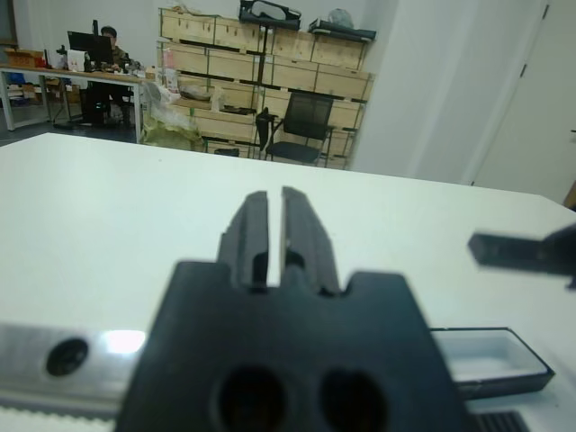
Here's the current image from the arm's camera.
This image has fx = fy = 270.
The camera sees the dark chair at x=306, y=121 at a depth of 235.9 cm.
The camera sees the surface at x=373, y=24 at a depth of 254.6 cm.
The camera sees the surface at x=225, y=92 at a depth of 268.5 cm.
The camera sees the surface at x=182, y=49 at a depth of 257.6 cm.
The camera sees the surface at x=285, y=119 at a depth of 238.3 cm.
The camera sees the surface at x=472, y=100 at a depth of 236.3 cm.
